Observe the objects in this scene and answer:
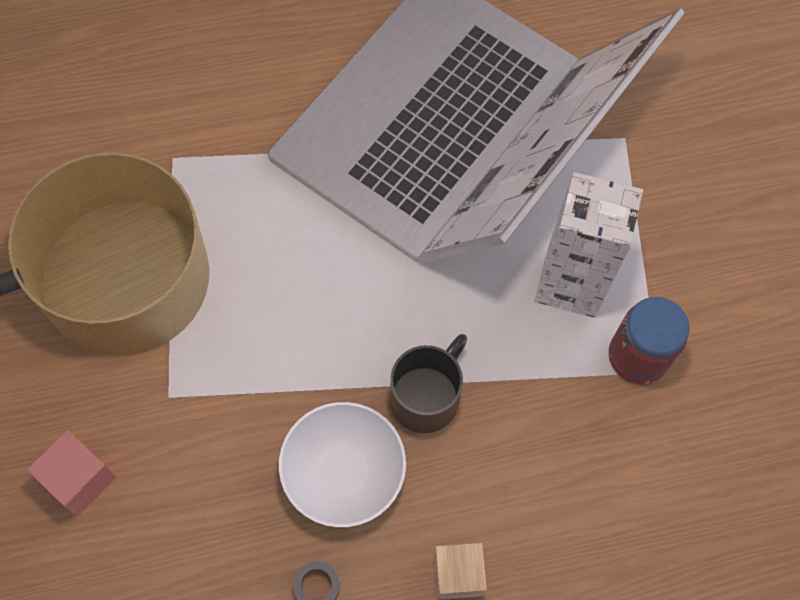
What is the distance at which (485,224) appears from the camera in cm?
120.7

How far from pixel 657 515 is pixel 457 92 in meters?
0.56

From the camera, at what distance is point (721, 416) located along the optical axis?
1.28 meters

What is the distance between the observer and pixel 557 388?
1.29 meters

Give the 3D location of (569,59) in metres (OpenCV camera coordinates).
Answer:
(0.212, -0.301, 1.429)

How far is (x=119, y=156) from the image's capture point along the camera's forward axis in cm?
125.7

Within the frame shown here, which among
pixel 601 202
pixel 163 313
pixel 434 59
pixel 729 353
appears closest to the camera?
pixel 601 202

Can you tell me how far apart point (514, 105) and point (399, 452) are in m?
0.46

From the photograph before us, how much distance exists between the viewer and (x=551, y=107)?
135.3 centimetres

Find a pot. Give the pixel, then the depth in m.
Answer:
(110, 253), 1.333 m

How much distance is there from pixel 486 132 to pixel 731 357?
392mm

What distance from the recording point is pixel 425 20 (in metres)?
1.45

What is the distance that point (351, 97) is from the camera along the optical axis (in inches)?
55.30

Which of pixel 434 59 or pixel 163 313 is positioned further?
pixel 434 59

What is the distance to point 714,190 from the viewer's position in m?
1.38

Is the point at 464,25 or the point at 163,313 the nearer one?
the point at 163,313

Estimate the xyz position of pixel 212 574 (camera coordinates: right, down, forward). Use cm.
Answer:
(-19.8, 29.0, 120.8)

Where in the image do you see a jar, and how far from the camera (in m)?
(648, 340), 1.197 m

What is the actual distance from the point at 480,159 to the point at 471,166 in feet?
0.05
